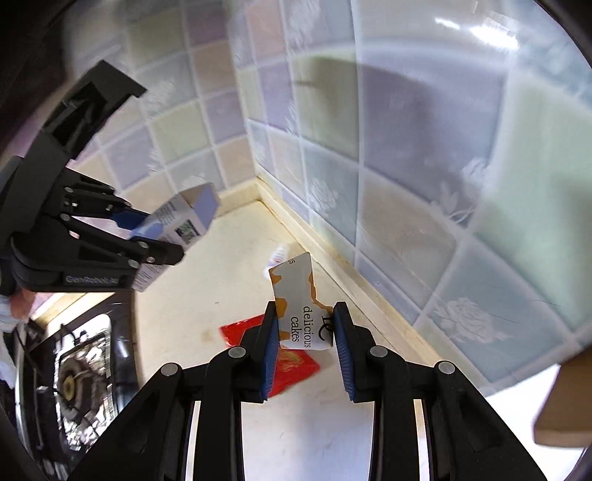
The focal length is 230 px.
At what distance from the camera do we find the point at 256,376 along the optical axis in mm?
69

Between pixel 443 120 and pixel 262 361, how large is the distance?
16.4 centimetres

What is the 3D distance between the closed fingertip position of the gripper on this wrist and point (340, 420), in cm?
16.3

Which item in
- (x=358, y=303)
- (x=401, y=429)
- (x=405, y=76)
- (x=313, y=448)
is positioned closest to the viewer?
(x=401, y=429)

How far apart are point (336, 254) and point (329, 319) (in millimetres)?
202

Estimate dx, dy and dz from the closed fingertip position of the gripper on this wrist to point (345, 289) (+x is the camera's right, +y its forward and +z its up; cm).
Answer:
(5.4, 17.2, -1.2)

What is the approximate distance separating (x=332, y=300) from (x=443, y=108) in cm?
25.1

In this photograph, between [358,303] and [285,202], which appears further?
[285,202]

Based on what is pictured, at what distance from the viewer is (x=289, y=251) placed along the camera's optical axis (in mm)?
359

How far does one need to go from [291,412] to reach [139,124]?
46.6cm

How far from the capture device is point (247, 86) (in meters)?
0.295

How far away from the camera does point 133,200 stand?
1.091 ft

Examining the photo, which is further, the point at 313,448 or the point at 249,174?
the point at 249,174

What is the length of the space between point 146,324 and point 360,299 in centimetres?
32.7

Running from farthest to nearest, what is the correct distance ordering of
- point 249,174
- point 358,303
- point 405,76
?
point 249,174 > point 358,303 > point 405,76

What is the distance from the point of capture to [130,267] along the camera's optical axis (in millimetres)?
94

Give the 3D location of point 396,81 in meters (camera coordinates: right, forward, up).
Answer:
(0.066, 0.118, 0.122)

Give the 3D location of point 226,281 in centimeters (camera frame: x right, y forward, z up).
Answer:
(-11.8, 33.3, -4.3)

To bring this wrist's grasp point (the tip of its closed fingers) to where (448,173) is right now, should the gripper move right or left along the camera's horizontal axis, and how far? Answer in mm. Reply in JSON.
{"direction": "right", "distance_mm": 97}

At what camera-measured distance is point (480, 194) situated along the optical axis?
0.365ft

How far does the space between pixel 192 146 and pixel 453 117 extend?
38.9cm

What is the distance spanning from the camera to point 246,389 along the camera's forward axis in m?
0.064

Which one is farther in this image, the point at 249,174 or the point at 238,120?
the point at 249,174

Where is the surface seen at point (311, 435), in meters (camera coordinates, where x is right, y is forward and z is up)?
(0.008, 0.188, -0.194)

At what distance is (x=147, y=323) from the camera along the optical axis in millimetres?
291

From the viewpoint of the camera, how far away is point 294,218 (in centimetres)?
37.7

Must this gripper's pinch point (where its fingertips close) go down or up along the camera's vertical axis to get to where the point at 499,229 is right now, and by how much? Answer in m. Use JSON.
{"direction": "up", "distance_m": 0.052}
